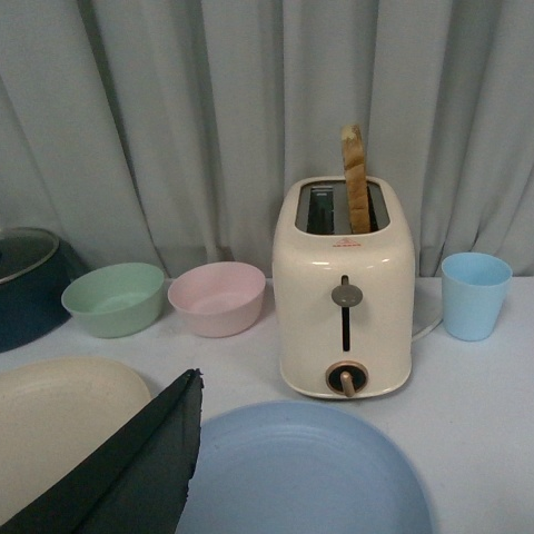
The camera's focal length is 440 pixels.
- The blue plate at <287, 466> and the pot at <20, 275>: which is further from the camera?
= pot
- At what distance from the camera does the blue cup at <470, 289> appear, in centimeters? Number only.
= 46.4
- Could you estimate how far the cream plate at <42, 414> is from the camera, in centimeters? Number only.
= 41.9
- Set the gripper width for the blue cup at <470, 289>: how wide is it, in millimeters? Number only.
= 66
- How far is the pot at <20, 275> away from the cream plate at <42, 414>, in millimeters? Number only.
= 164
